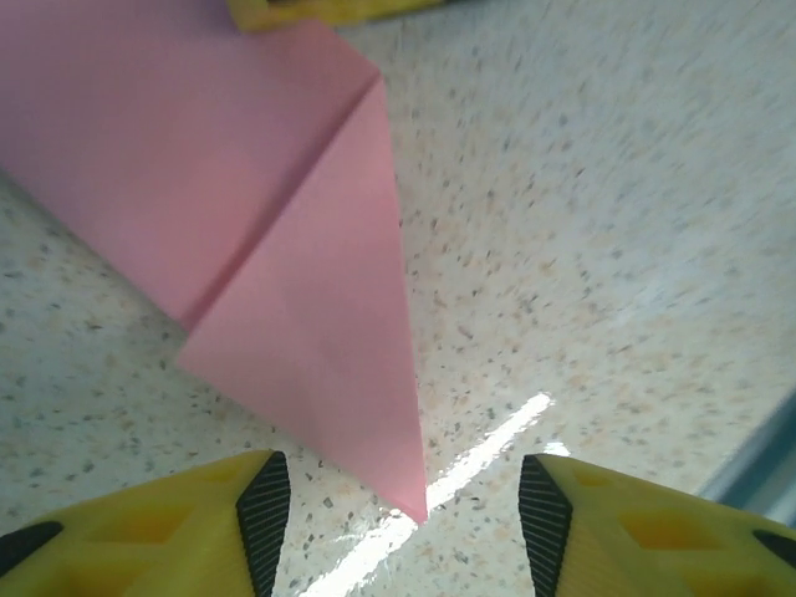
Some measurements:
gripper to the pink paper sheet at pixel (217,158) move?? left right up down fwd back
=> Left: 2.3 in / up: 1.7 in / forward: 3.4 in
